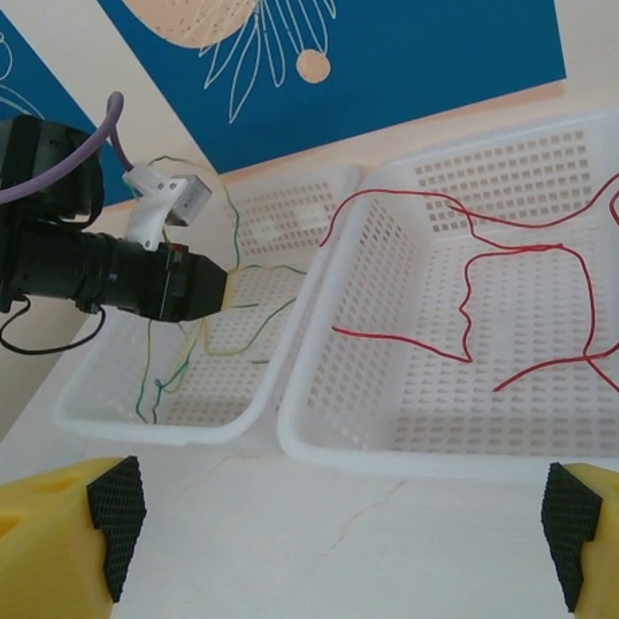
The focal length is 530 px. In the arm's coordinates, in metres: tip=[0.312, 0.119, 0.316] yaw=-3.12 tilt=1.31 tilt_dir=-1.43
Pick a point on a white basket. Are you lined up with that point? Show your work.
White basket: pixel (369, 404)
Going straight down, the gripper lands: below the picture
Error right in the picture ≈ -0.095 m
Error up in the picture ≈ 0.224 m
Picture right, in the arm's axes = (cos(yaw), sin(yaw)) = (cos(-3.12), sin(-3.12)) = (-1.000, -0.022)
Picture up, in the arm's axes = (-sin(yaw), cos(yaw)) = (0.022, -1.000)
Move = error right * picture right + error up * picture up = -0.095 * (-1.000, -0.022) + 0.224 * (0.022, -1.000) = (0.100, -0.222) m
Target = tip + move = (0.312, 0.119) + (0.100, -0.222) = (0.412, -0.103) m
Length of the move = sqrt(0.100^2 + (-0.222)^2) = 0.243 m
Lined up (within 0.02 m)? 0.243 >= 0.02, so no
